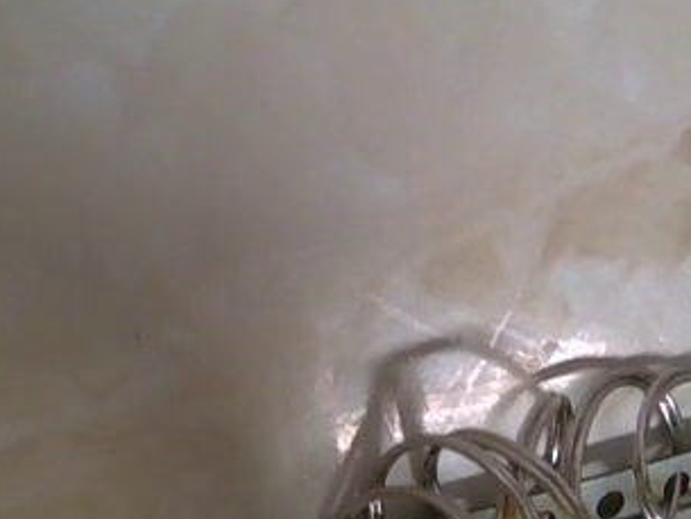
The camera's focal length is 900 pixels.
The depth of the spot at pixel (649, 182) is 4.3 in.
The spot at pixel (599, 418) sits 4.5 in from the camera.
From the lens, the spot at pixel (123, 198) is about 3.4 in away.
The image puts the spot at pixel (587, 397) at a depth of 4.5 in.
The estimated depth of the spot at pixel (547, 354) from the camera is 4.3 in.
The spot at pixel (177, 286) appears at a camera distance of 3.6 in.
